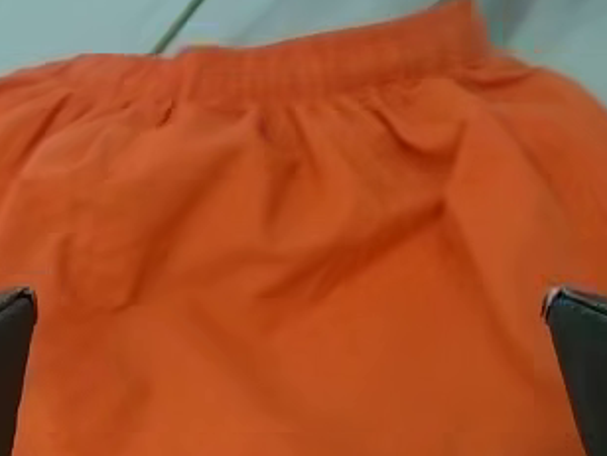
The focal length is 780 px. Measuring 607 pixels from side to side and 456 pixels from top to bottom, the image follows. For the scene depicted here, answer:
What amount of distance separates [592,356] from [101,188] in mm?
234

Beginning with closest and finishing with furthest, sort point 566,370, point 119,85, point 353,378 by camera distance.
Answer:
1. point 566,370
2. point 353,378
3. point 119,85

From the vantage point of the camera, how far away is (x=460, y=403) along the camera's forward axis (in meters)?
0.252

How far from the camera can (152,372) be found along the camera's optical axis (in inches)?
10.86

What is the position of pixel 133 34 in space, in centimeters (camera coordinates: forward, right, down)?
(44.2, -9.7, -11.0)

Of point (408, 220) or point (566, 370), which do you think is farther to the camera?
point (408, 220)

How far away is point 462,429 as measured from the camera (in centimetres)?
24.7

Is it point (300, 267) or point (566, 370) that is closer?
point (566, 370)

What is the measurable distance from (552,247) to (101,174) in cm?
16.9

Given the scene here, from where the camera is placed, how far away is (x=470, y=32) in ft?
1.086

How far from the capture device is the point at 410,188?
0.978 ft

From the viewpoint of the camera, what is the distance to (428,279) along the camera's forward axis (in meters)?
0.281

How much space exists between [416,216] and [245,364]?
83 mm

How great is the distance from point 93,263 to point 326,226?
0.292 ft

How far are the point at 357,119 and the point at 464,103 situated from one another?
0.041 m

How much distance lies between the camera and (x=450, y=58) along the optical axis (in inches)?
12.88

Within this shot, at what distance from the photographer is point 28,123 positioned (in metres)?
0.349

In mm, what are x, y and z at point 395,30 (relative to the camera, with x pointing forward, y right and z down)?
(345, 38, -84)

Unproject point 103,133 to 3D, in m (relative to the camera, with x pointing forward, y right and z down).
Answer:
(0.327, -0.085, -0.040)

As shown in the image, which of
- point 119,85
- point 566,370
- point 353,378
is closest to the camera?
point 566,370

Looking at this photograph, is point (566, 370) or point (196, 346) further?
point (196, 346)

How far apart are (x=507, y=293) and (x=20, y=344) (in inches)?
7.90

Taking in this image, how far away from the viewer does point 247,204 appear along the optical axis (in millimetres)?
302
